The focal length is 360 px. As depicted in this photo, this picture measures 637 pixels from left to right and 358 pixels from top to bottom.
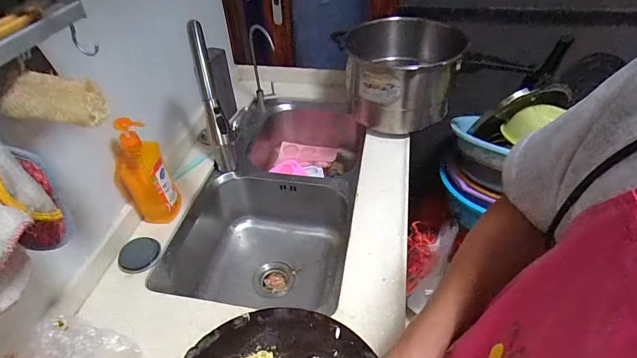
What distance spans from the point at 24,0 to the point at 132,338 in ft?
1.747

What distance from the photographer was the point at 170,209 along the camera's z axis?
0.814 m

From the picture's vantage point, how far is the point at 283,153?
4.256ft

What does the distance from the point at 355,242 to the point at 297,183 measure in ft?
0.973

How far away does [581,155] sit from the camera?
0.937 ft

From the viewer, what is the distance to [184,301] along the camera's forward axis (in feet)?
2.167

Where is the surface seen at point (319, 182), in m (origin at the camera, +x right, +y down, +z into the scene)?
(0.001, 0.011, 0.967)

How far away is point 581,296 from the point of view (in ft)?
0.725

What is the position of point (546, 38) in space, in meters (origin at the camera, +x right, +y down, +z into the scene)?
(0.642, -0.395, 1.066)

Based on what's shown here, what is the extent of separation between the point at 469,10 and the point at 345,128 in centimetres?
50.9

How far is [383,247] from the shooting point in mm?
746

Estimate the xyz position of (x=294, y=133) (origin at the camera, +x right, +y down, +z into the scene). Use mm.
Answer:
(-87, -159, 1288)

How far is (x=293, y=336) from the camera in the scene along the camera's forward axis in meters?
0.566

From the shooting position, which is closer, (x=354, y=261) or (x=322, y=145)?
(x=354, y=261)

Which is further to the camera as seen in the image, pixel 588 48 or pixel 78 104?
pixel 588 48

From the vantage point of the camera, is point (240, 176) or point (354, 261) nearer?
point (354, 261)

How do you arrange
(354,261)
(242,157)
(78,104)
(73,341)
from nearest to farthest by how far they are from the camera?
(78,104) → (73,341) → (354,261) → (242,157)

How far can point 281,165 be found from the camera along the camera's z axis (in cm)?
118.2

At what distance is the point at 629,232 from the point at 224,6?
1.136 m

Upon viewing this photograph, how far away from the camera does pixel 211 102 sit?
62.3cm

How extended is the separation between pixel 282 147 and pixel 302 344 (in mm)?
825

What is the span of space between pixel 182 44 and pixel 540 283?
1146 mm

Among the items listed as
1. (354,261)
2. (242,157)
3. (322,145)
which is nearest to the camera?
(354,261)
